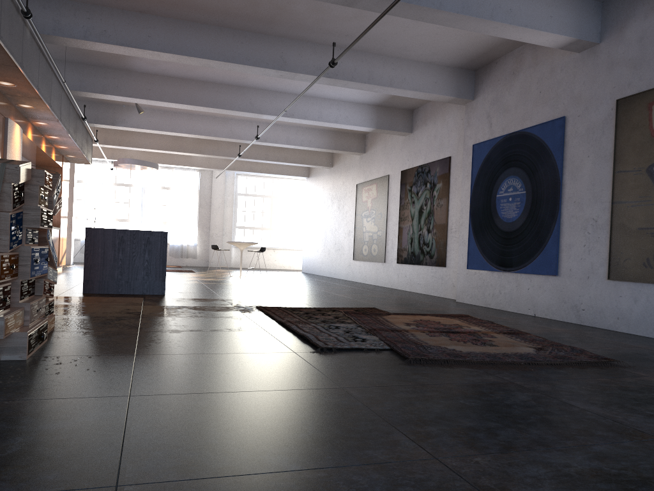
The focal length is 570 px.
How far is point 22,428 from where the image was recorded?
2.23m

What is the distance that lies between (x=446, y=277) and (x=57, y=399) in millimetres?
8720

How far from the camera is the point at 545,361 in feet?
13.7

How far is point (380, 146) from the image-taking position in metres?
14.2

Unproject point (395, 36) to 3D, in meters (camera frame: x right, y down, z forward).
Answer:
(0.64, -3.25, 8.32)

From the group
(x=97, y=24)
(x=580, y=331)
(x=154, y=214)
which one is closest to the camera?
(x=580, y=331)

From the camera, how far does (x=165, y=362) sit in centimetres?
362

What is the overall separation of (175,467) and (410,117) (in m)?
11.4

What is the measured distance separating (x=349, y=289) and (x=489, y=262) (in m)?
3.82

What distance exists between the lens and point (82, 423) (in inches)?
91.5

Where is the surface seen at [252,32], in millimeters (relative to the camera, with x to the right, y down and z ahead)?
(-1466, -3337, 8399)

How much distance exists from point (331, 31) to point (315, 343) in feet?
17.9

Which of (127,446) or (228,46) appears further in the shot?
(228,46)

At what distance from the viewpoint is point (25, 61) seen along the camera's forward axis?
22.2ft

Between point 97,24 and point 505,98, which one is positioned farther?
point 505,98

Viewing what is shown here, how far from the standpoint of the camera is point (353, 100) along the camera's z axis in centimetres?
1188

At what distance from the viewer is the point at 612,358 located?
4.58m

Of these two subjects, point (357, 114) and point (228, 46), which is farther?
point (357, 114)

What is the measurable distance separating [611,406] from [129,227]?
68.3 ft

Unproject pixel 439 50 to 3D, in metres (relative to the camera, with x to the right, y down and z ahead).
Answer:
(1.37, -3.22, 8.80)

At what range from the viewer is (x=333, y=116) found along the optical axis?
11855 millimetres

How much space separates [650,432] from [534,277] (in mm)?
5546

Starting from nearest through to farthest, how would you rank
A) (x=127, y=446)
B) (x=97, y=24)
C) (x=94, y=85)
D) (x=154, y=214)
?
1. (x=127, y=446)
2. (x=97, y=24)
3. (x=94, y=85)
4. (x=154, y=214)
